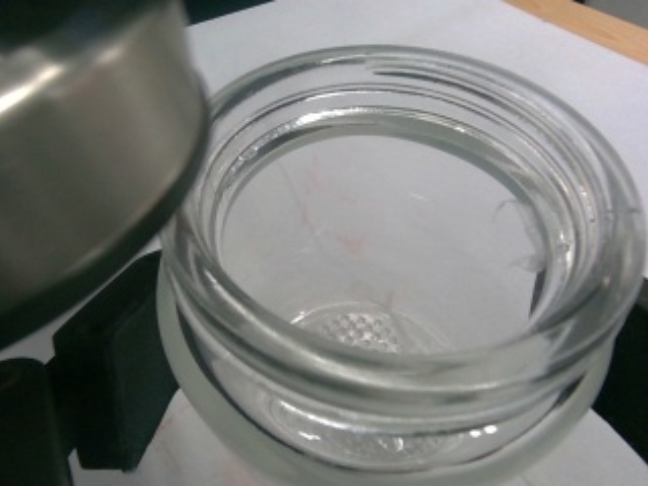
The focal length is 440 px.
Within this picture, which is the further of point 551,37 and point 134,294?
point 551,37

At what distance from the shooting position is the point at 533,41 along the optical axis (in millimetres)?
377

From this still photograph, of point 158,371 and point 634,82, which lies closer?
point 158,371

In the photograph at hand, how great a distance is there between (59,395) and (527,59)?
1.310 ft

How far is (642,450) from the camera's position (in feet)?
0.244

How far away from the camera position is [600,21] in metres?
0.425

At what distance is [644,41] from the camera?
1.299 ft

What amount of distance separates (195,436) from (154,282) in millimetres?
131

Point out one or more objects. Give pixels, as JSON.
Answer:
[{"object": "open glass jar", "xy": [401, 264]}]

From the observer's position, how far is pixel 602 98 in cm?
31.9

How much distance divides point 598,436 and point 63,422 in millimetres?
191

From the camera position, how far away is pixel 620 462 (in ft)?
0.548

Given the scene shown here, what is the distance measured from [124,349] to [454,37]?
0.405 metres

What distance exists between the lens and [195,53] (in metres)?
0.395

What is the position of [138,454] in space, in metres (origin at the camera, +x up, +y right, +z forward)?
(-0.035, -0.031, 0.073)

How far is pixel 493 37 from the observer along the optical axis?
0.385 meters

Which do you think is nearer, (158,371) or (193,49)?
(158,371)

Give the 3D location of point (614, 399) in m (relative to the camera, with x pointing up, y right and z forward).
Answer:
(-0.029, 0.054, 0.080)
